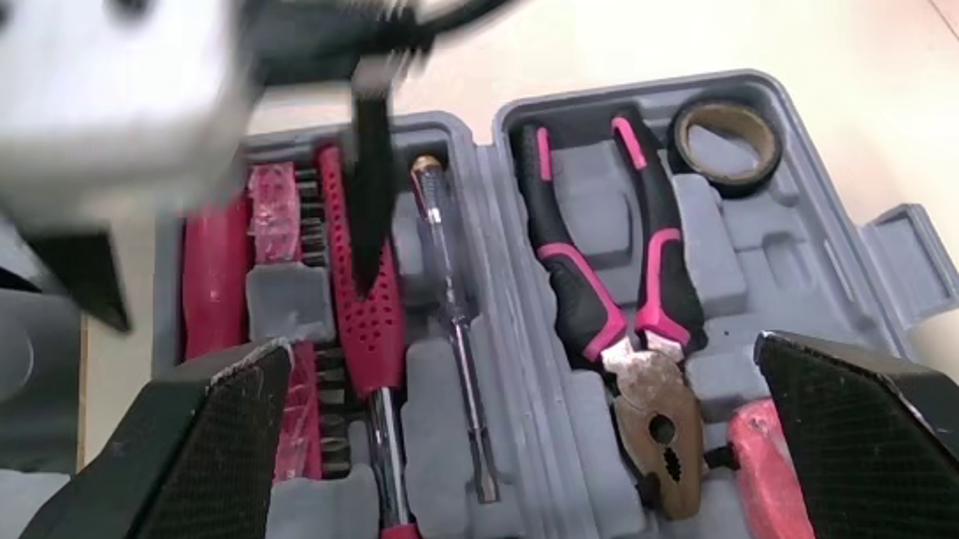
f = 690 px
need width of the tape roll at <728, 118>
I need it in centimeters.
4.1
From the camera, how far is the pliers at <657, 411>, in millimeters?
218
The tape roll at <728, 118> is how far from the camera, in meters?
0.274
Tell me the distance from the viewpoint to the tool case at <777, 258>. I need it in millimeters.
248
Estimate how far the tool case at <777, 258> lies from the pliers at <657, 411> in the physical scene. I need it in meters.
0.078
